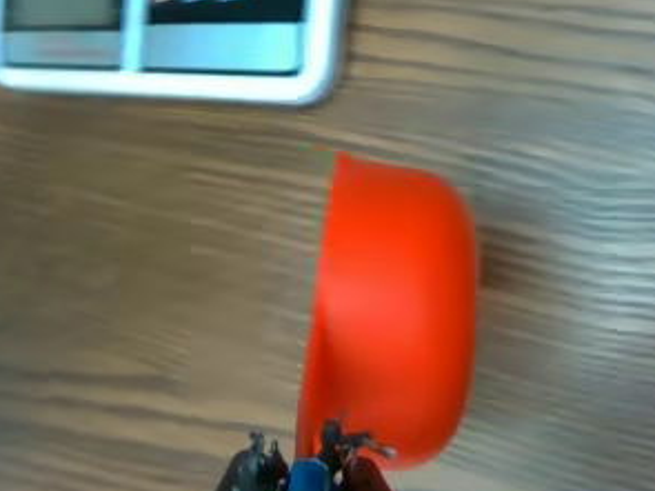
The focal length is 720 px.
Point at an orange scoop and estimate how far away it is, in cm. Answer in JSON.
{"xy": [394, 294], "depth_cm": 12.0}
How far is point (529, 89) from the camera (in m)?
0.209
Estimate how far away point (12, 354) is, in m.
0.289
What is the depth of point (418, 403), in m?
0.123
